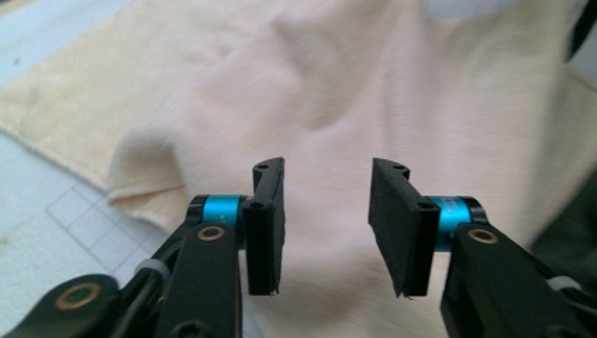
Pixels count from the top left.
Which is nearer in depth, point (x=183, y=131) or point (x=496, y=59)? Reply in plain English.
Point (x=183, y=131), by the look of it.
I'd like to know the distance between point (x=183, y=131) and point (x=525, y=157). Report lengths in m. Reply in plain English.
Roughly 0.228 m.
How far do you reckon point (x=438, y=190) is from point (x=404, y=62)? Report lengths in m. Reply in plain English.
They're about 0.121 m apart.
